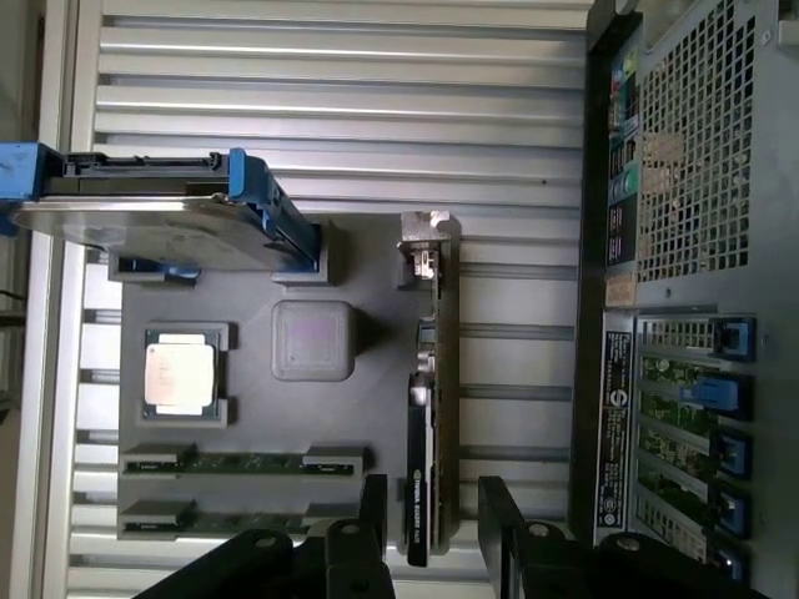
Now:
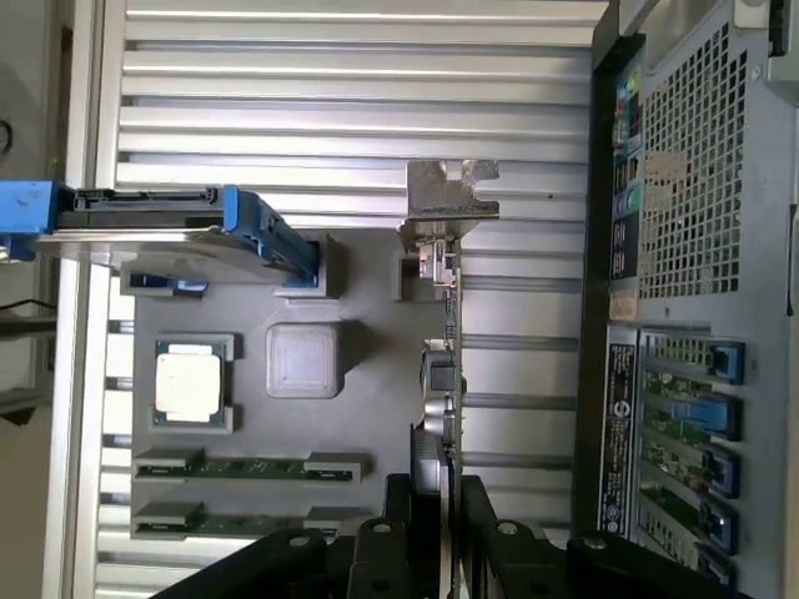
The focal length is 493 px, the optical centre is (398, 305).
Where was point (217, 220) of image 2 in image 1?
[222, 187]
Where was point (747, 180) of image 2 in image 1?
[757, 148]
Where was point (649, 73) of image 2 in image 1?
[647, 51]
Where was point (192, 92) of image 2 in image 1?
[176, 71]
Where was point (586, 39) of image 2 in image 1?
[579, 22]
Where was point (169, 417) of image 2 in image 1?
[159, 410]
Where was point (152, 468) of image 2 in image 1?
[141, 464]
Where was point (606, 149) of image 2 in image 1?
[601, 132]
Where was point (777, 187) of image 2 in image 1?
[791, 158]
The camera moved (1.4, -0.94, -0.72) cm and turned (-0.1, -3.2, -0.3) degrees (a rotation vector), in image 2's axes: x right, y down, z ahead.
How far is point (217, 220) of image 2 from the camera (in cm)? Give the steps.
In image 1: (222, 187)
Lens distortion: small
With the camera's turn undone = (222, 187) rotated by (0.1, 3.2, 0.3) degrees = (253, 187)
Disparity in x = 253 - 217 = 36 px
Pixels from centre = 253 - 398 = -145 px
Depth = (focal length * move right - pixels from centre * move ahead) / disparity = (493 * 1.4 - (-145) * (-0.72)) / 36 = (690.2 - 104.4) / 36 = 585.8 / 36 = 16.3 cm
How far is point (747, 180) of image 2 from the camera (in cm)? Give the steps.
In image 1: (757, 148)
Lens distortion: small
With the camera's turn undone = (757, 148) rotated by (0.1, 3.2, 0.3) degrees = (802, 142)
Disparity in x = 802 - 747 = 55 px
Pixels from centre = 802 - 398 = 404 px
Depth = (focal length * move right - pixels from centre * move ahead) / disparity = (493 * 1.4 - 404 * (-0.72)) / 55 = (690.2 - (-290.88)) / 55 = 981.08 / 55 = 17.8 cm
